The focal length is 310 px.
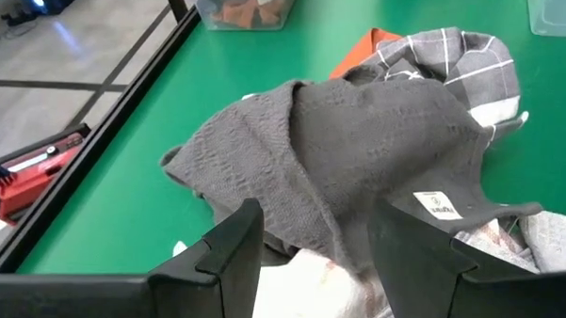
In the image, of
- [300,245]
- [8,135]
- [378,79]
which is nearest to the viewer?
[300,245]

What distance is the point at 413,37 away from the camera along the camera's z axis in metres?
0.30

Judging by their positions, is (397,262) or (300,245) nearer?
(397,262)

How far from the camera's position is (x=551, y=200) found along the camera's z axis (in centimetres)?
27.2

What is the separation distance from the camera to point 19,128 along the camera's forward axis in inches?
75.28

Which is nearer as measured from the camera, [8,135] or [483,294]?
[483,294]

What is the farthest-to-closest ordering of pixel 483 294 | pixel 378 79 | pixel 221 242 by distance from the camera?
pixel 378 79 → pixel 221 242 → pixel 483 294

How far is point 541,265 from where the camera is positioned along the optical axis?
20.6 centimetres

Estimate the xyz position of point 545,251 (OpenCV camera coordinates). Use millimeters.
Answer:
(184, 65, 209)

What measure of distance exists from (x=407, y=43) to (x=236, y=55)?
278 millimetres

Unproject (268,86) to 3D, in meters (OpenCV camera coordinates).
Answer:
(-0.020, -0.103, 0.434)

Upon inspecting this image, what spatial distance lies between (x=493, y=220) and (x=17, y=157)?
1.37m

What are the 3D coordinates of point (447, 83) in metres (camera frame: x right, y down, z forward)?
(0.150, -0.069, 0.274)

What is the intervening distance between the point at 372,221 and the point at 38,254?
14.82 inches

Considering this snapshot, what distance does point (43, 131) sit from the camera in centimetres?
185.4

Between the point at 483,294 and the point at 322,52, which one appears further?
the point at 322,52

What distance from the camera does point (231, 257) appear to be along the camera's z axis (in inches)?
2.56

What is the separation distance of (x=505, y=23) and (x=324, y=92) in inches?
14.49

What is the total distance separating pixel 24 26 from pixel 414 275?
12.729ft

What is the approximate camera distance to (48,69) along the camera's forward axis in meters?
2.31

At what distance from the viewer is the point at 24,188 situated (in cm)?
103.9

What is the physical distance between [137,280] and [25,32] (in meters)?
3.75

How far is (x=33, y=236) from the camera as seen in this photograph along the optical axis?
0.33 meters
